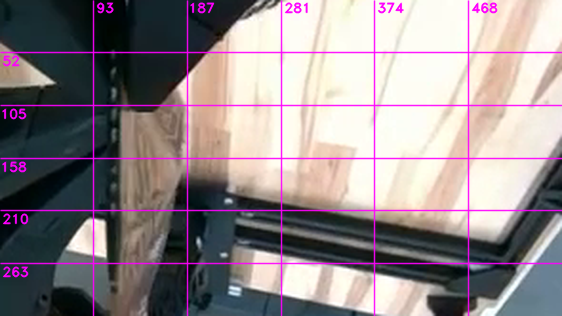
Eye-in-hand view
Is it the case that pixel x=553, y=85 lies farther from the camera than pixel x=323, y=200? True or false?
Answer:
False.
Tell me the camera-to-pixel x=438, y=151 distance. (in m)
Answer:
Approx. 0.647 metres.
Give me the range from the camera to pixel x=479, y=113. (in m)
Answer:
Approx. 0.608 metres.
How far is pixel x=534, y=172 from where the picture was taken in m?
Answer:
Approx. 0.649 metres.
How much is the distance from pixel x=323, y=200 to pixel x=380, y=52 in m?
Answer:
Approx. 0.210 metres.
